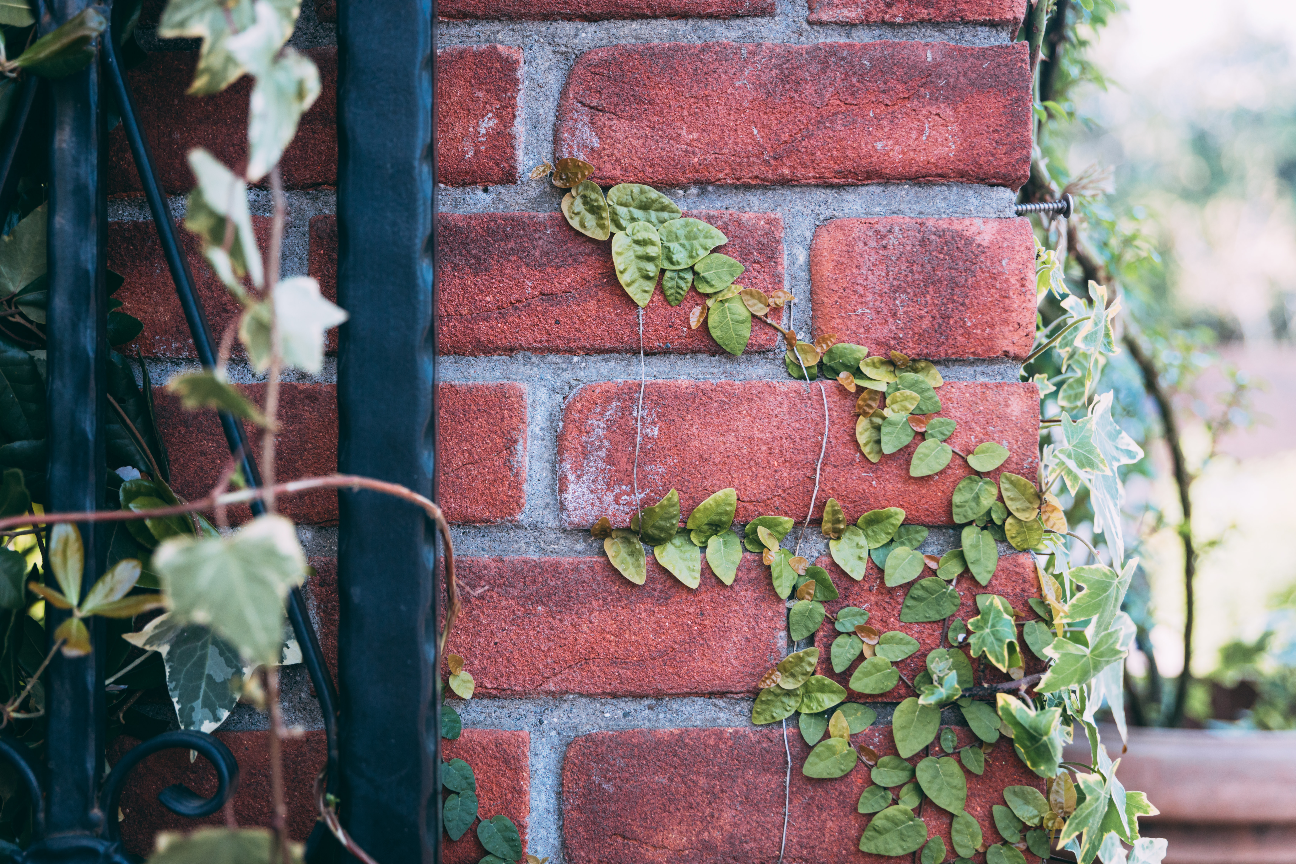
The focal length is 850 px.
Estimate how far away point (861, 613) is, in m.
0.378
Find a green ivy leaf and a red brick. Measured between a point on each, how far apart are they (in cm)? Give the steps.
Green ivy leaf: at (1080, 661), depth: about 35.8 cm
Red brick: at (798, 111), depth: about 37.7 cm
Gap across the image: about 26.4 cm
Depth gap = 37.7 - 35.8 = 1.9 cm
Straight-line distance = sqrt(gap across the image^2 + depth gap^2) = sqrt(26.4^2 + 1.9^2) = 26.5 cm
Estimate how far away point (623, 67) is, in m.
0.378
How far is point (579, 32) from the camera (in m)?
0.381
